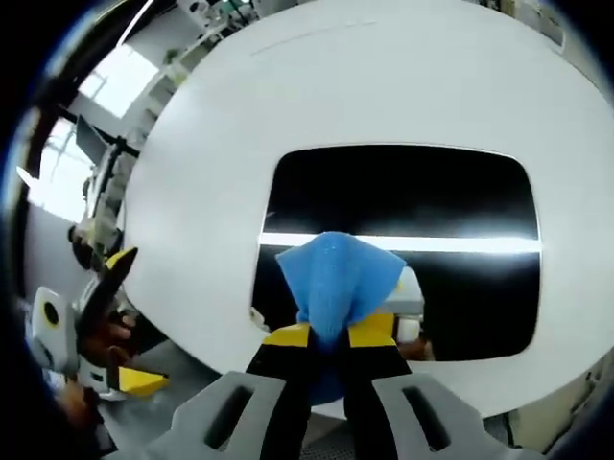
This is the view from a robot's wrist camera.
Q1. Work out how far the surface at column 475, row 247 is from the camera's viewpoint. Round it.
A1. 0.11 m

Q2. Quick one: depth of the blue cleaning cloth at column 338, row 278? Round it.
A2. 0.10 m

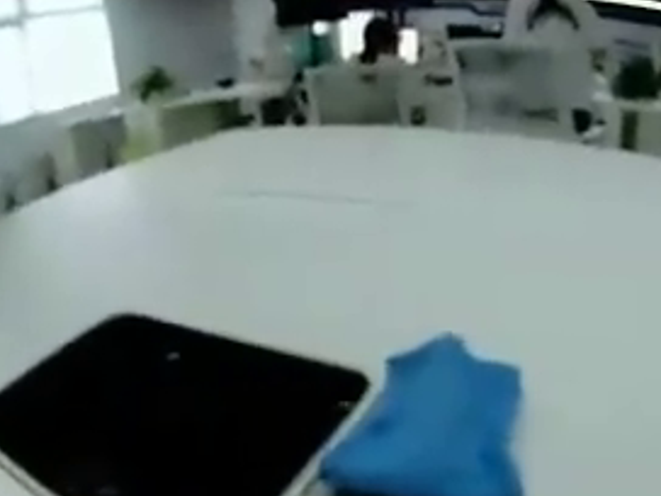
Q3. Work out how far the crumpled blue cloth at column 433, row 431 is from the camera's viewpoint. Round it.
A3. 0.21 m

Q4. Quick one: depth of the surface at column 373, row 390? Round it.
A4. 0.28 m

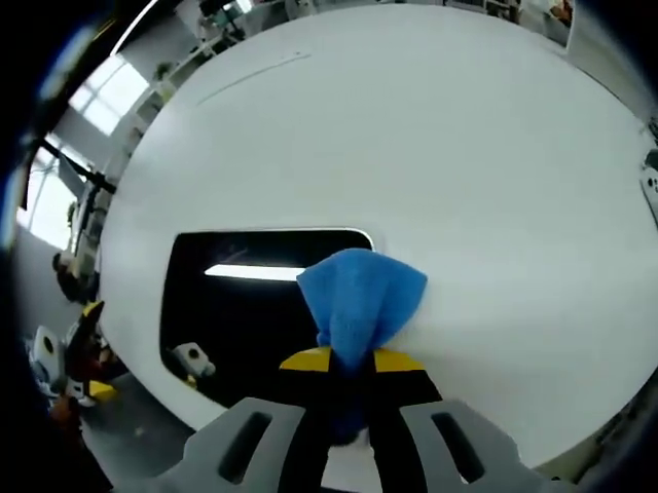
Q5. Work out how far the blue cleaning cloth at column 362, row 301 is from the camera's viewpoint. Round it.
A5. 0.10 m

Q6. Quick one: depth of the white counter at column 432, row 154? Round it.
A6. 0.16 m

